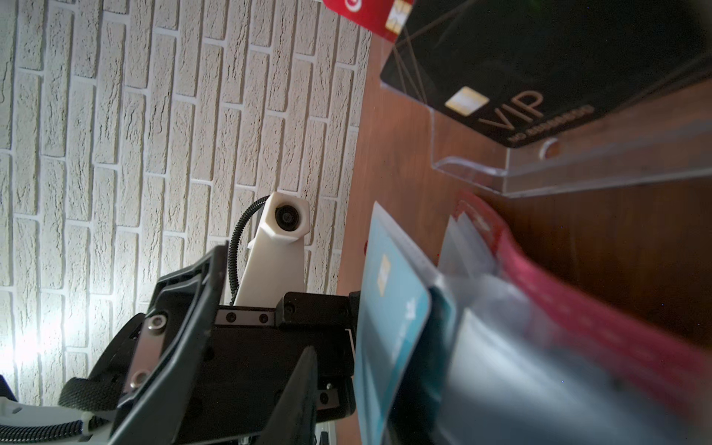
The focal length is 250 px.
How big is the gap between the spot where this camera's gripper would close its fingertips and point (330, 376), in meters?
0.075

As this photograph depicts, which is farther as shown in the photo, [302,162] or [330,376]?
[302,162]

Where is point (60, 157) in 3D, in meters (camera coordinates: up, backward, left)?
(0.110, -0.494, 0.557)

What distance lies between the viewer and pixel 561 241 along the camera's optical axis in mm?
70

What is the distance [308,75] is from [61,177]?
531 millimetres

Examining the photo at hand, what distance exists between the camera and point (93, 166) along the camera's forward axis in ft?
1.649

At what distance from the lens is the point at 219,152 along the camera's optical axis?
1.735 feet

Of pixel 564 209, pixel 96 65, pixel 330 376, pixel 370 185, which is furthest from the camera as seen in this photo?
pixel 96 65

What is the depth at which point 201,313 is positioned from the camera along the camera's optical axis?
7.8cm

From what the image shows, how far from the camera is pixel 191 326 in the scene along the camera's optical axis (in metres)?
0.078

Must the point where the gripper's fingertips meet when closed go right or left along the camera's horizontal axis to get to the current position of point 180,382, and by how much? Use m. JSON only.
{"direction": "left", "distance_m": 0.053}

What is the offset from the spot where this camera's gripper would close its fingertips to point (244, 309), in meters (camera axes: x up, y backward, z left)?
(-0.006, -0.069, 0.062)

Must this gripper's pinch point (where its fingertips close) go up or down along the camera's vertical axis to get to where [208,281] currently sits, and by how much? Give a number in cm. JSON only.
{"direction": "up", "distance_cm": 3.2}

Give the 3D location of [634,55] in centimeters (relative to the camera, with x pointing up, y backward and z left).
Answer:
(2.8, -4.6, -5.4)

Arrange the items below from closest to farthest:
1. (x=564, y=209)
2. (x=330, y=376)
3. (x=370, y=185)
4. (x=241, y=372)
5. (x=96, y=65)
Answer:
(x=564, y=209) < (x=241, y=372) < (x=330, y=376) < (x=370, y=185) < (x=96, y=65)

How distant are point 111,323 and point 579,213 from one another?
761 millimetres

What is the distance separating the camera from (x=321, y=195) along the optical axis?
0.569 m

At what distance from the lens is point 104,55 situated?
1.595 feet

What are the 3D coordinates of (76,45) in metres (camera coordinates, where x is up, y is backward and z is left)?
(0.309, -0.479, 0.509)

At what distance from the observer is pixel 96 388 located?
0.146 meters

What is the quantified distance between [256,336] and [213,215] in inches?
18.08

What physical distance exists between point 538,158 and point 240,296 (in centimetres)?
17.3

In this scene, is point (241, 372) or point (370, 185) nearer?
point (241, 372)

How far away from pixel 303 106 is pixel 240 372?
51.3 centimetres

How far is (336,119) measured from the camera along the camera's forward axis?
557 millimetres

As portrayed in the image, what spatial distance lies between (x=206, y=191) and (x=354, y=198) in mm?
327

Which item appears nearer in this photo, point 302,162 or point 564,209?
point 564,209
